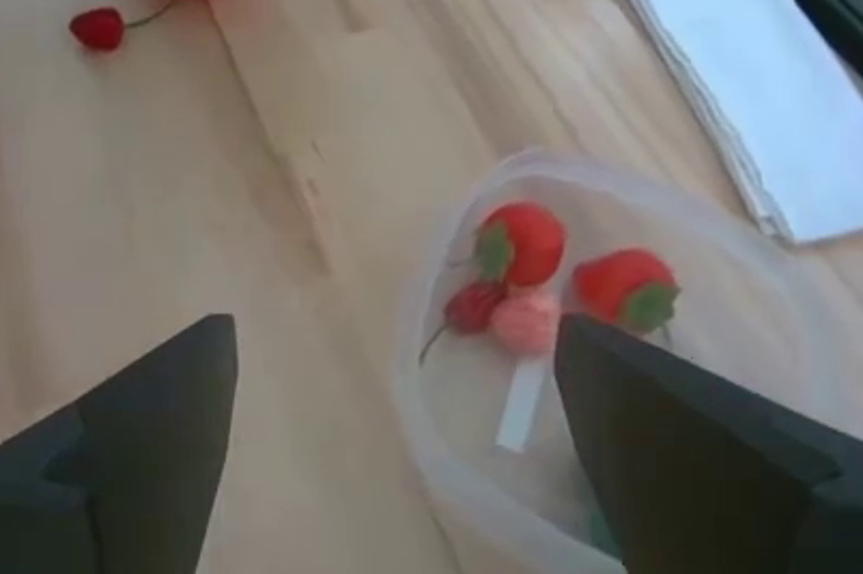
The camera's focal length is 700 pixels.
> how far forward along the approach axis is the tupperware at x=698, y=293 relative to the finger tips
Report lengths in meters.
0.212
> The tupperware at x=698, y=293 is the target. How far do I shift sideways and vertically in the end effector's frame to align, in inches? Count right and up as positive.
+6.5, -4.0
